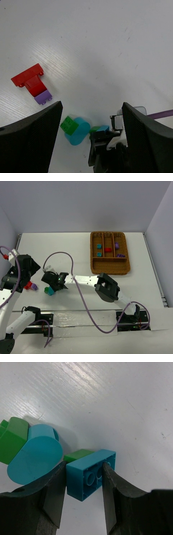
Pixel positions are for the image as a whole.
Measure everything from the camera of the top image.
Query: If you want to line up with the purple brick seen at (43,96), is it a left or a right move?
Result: left
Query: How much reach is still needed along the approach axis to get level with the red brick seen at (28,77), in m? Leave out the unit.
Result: 0.121
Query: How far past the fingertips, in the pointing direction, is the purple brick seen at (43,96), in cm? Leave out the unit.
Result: 8.9
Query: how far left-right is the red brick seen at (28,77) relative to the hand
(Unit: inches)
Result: 5.5 left
